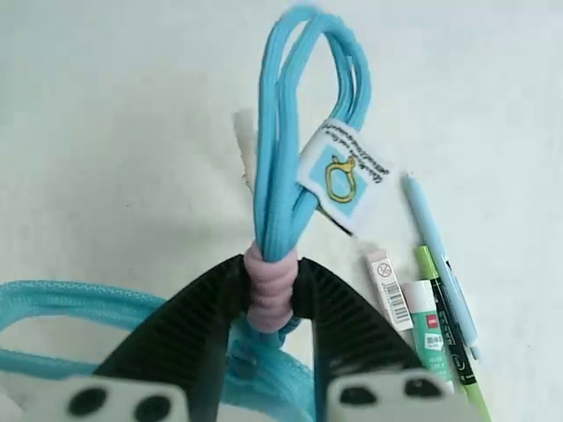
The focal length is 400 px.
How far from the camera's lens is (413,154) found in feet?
1.075

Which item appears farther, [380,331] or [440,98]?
[440,98]

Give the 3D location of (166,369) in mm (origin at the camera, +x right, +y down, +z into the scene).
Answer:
(-27, 34, 86)

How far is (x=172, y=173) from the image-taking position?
33.6 cm

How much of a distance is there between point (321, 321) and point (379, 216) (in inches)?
8.82

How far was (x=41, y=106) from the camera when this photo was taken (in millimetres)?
359

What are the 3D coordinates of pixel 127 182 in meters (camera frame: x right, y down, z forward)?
(-0.138, -0.025, 0.337)

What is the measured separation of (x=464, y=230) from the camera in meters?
0.310

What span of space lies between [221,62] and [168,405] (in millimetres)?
334

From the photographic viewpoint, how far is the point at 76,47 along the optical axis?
0.371 metres

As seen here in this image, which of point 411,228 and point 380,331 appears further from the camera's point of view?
point 411,228

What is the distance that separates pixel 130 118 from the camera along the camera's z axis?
35.1 cm

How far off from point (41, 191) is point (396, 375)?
35.0cm

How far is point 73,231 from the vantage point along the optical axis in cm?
32.9

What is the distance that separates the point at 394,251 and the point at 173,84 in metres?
0.240

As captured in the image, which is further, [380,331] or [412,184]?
[412,184]

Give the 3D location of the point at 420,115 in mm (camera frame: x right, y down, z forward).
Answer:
(110, -81, 336)

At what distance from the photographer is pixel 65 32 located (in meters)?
0.376

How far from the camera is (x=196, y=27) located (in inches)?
14.50

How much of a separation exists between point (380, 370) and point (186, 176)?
27.9 cm

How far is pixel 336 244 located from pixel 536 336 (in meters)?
0.158
